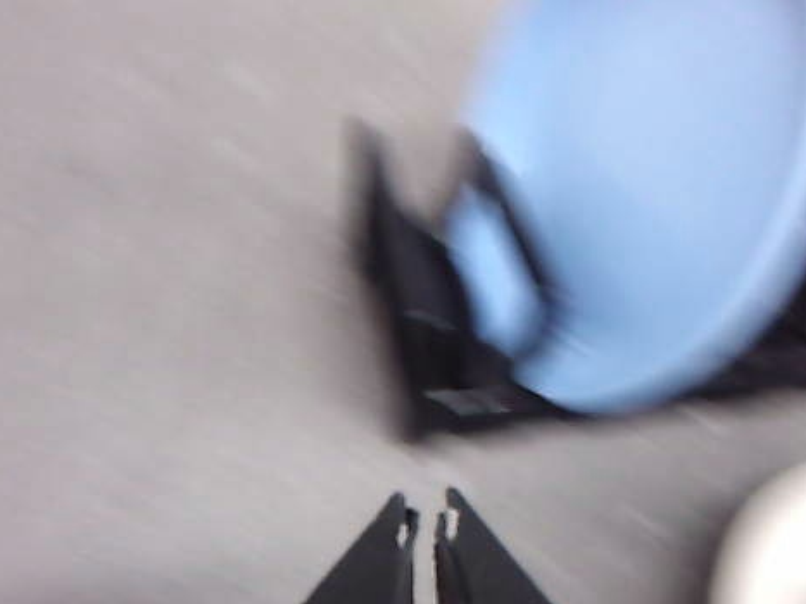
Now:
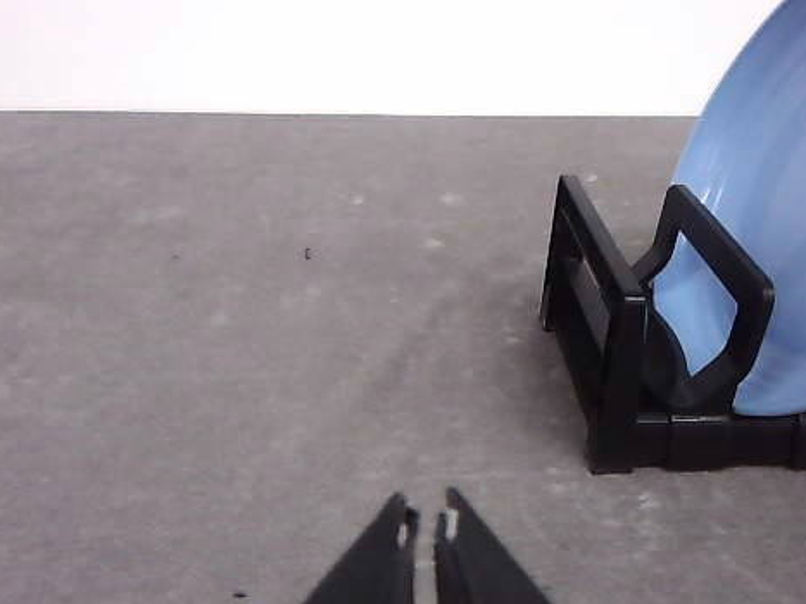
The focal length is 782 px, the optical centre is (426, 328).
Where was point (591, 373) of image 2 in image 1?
[395, 349]
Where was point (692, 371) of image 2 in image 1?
[490, 338]
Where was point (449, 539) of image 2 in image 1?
on the gripper
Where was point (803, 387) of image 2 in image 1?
[581, 372]
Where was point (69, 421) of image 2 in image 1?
out of view
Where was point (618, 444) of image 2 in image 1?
[419, 427]
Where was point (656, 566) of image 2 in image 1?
hidden
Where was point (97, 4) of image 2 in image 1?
out of view
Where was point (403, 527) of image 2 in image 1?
on the gripper
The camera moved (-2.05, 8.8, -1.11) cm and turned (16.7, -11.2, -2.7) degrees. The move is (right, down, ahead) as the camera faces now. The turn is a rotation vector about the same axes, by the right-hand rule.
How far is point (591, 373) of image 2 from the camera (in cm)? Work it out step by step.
Same point in image 1: (395, 349)
Lens distortion: small
Corrected for the turn = (395, 349) rotated by (-16.7, 11.2, 2.7) degrees = (546, 590)
Shift in y = 590 - 373 = 217 px
Pixels from centre = 590 - 328 = 262 px
Depth = (focal length · move down - pixels from centre · move ahead) / shift = (782 · 8.8 - 262 · (-1.11)) / 217 = (6881.6 - (-290.82)) / 217 = 7172.42 / 217 = 33.1 cm
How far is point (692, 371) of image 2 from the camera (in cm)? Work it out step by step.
Same point in image 1: (490, 338)
Lens distortion: small
Corrected for the turn = (490, 338) rotated by (-16.7, 11.2, 2.7) degrees = (650, 586)
Shift in y = 586 - 371 = 215 px
Pixels from centre = 586 - 328 = 258 px
Depth = (focal length · move down - pixels from centre · move ahead) / shift = (782 · 8.8 - 258 · (-1.11)) / 215 = (6881.6 - (-286.38)) / 215 = 7167.98 / 215 = 33.3 cm
